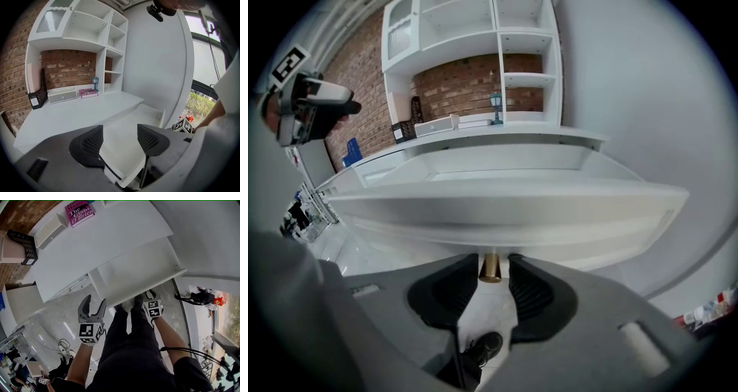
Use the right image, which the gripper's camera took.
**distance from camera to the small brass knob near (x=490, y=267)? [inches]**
about 3.6 in

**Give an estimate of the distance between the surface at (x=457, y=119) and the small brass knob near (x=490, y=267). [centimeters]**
about 78.4 cm

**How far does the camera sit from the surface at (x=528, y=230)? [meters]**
about 0.083 m

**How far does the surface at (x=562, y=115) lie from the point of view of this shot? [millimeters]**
about 695 mm

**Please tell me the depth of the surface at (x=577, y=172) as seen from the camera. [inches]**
about 12.1 in

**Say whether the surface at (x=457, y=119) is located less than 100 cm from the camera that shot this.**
yep

